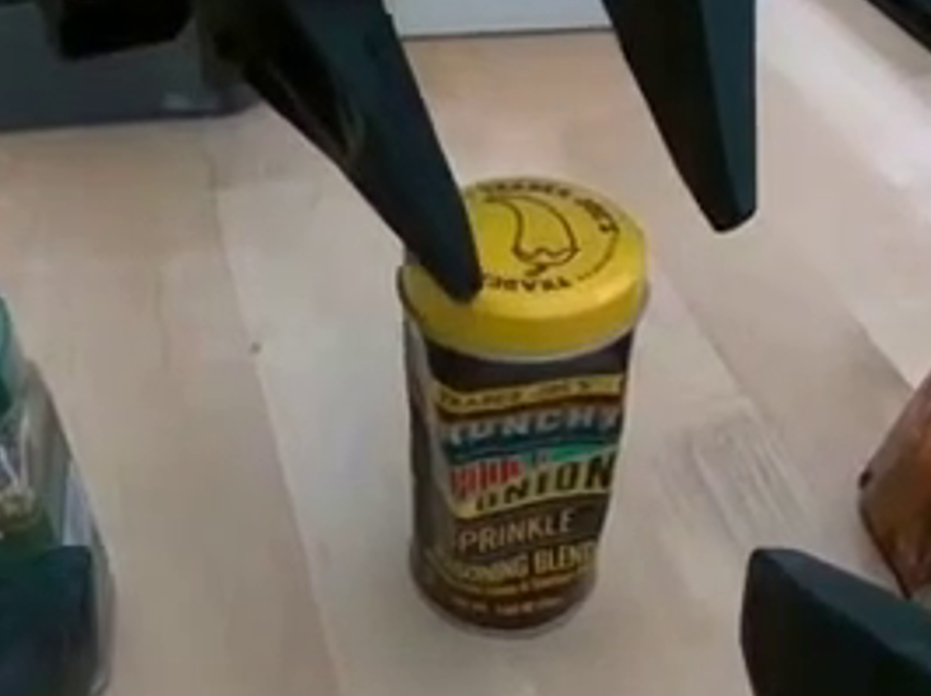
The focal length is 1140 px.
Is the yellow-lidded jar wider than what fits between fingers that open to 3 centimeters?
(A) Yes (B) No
A
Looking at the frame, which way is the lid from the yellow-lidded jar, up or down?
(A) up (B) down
A
